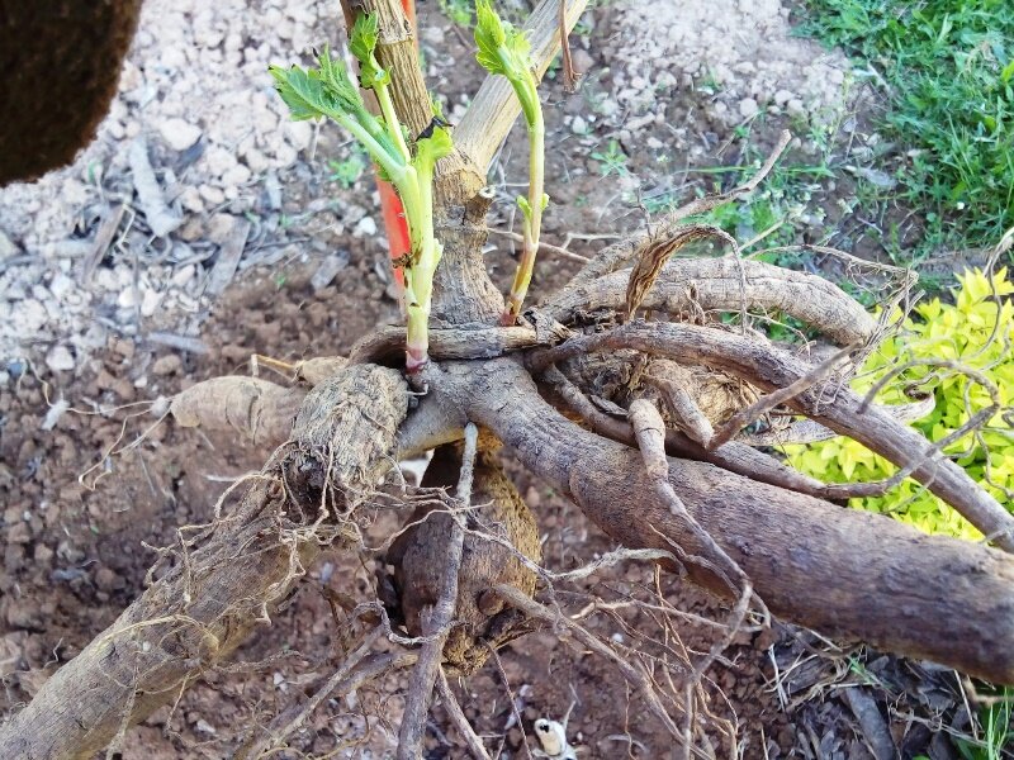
**Question:** How far apart, point to point, are the green shoot at (384, 152) and point (477, 318)? (in mm)
**Answer:** 199 mm.

**Question:** Which of these is closer to the viewer: point (848, 606) or point (415, 417)?
**Answer:** Point (848, 606).

**Question:** Please estimate how far the young green leaf at (318, 89) lies from point (848, 606). (in mm)
**Answer:** 375 mm.

**Question:** Calculate the distance from point (415, 417) to point (448, 364). (in mm)
**Answer:** 43 mm.

**Question:** Estimate depth: the young green leaf at (318, 89). (in mm)
**Answer:** 595 mm.

**Question:** Along the viewing direction, how far away is the green shoot at (384, 152)? (in mm)
**Answer:** 617 mm.

